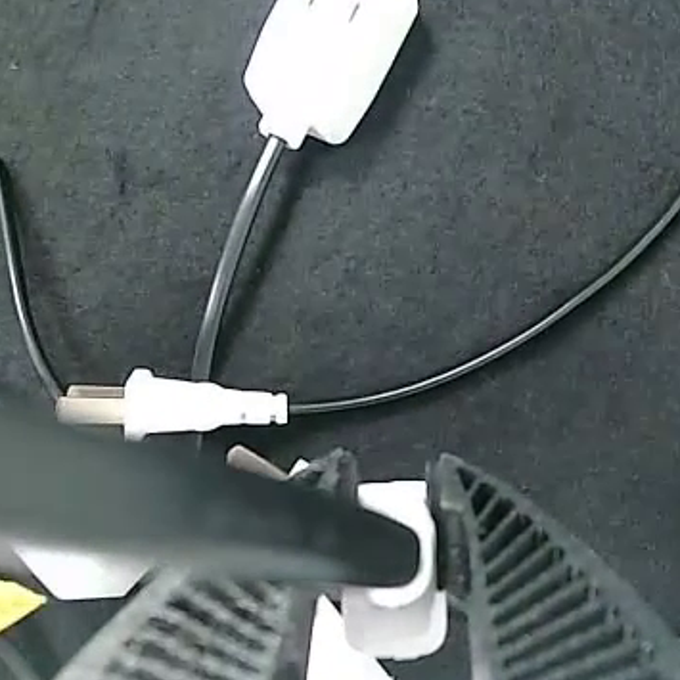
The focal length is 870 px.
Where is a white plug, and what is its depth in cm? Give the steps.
Location: (334, 31)
Edge pixels: (271, 13), (385, 73)
Size in the image = sqrt((385 - 271)^2 + (73 - 13)^2) = 129 px
Real size: about 3.3 cm
Depth = focal length * real size / size in the image = 870 * 3.3 / 129 = 22.3 cm
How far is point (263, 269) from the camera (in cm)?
23.3
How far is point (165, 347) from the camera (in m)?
0.230
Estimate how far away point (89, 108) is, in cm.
24.7
